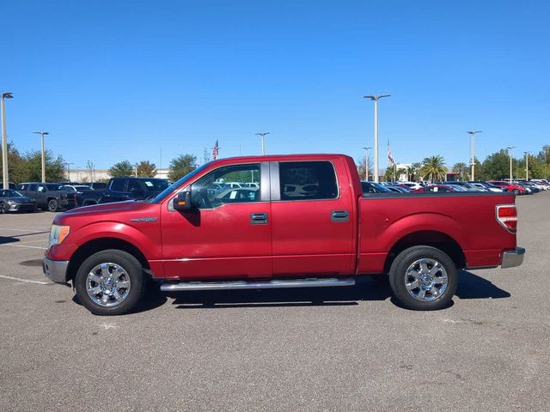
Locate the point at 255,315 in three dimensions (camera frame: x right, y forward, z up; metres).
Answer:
(-0.25, 6.14, -1.39)

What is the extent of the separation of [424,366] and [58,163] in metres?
67.4

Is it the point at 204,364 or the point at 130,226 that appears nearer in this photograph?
the point at 204,364

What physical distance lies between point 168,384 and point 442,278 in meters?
3.76

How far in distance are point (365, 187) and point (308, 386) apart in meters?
18.5

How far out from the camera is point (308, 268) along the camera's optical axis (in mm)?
6160

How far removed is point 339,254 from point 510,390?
2608mm

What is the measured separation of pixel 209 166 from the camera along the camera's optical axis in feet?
20.7

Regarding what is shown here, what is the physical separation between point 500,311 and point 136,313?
15.6 ft

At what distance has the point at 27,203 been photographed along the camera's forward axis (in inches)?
1077

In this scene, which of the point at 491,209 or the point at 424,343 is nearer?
the point at 424,343

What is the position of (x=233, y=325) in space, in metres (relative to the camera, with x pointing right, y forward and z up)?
(-0.49, 5.72, -1.42)

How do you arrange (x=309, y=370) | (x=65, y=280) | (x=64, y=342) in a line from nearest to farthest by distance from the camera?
(x=309, y=370) < (x=64, y=342) < (x=65, y=280)

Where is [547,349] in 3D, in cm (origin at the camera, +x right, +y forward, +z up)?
(273, 484, -144)

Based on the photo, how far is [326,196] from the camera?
6199 millimetres

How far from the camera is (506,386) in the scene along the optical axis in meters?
4.02

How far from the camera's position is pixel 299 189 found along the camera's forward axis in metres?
6.24

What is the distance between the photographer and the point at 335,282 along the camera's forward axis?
20.0 ft

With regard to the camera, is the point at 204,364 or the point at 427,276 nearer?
the point at 204,364

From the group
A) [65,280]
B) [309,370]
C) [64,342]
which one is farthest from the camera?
[65,280]

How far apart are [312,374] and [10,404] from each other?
246cm

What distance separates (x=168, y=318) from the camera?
6.06 metres

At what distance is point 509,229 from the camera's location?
6266 mm
